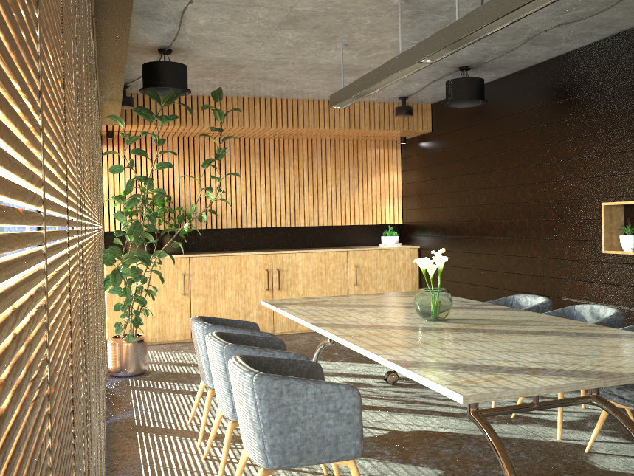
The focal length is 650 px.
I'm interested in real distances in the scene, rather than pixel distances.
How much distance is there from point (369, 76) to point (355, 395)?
3.26 m

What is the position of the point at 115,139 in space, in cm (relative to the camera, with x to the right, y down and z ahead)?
(-301, -147, 979)

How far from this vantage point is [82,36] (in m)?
1.92

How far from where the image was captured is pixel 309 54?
276 inches

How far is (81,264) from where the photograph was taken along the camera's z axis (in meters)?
1.52

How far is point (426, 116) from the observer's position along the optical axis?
397 inches

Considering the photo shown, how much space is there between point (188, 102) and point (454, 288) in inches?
183

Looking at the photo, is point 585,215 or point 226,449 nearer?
point 226,449

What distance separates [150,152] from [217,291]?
2.35m

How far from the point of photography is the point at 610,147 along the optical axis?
655 cm

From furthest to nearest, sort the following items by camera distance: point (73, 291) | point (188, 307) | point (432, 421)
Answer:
1. point (188, 307)
2. point (432, 421)
3. point (73, 291)

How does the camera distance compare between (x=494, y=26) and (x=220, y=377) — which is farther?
(x=220, y=377)

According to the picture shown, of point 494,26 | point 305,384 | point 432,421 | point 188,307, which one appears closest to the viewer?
point 305,384

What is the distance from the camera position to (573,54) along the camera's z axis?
7.02m

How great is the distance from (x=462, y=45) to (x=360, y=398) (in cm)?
251

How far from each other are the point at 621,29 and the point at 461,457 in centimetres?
438

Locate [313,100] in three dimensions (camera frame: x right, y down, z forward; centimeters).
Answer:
(-5, -202, 959)

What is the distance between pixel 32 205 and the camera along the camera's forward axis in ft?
1.75

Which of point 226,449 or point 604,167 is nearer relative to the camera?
point 226,449

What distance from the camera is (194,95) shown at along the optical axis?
9018 mm

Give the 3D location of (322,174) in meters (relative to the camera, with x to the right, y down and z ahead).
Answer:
(0.09, -1.05, 10.82)

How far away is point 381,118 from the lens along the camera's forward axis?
388 inches

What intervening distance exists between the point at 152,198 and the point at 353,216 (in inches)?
129
